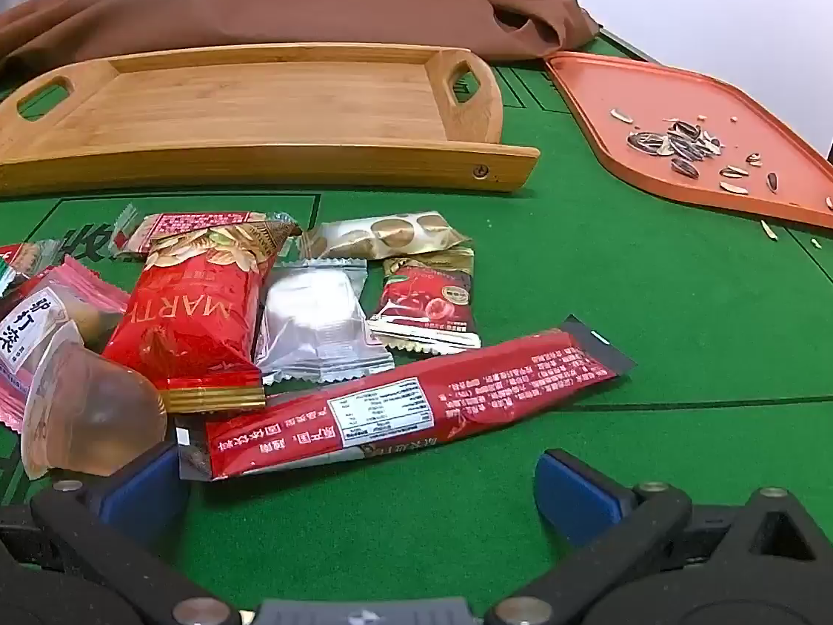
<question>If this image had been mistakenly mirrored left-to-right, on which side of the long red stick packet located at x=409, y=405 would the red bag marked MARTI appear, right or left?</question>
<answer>right</answer>
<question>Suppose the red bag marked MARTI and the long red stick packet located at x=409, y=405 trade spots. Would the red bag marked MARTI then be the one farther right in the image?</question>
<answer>yes</answer>
